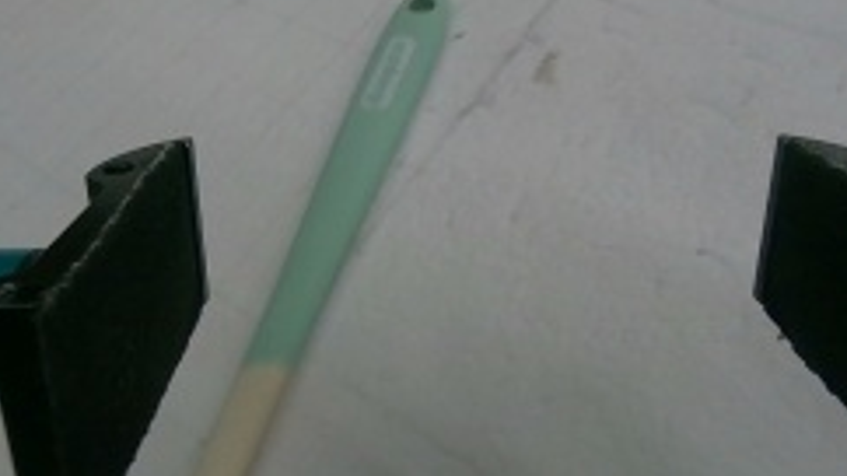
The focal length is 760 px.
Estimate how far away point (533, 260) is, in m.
0.156
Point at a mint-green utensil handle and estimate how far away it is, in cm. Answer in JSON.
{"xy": [404, 57], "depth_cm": 19.1}
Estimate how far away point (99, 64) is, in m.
0.210
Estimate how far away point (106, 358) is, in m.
0.075
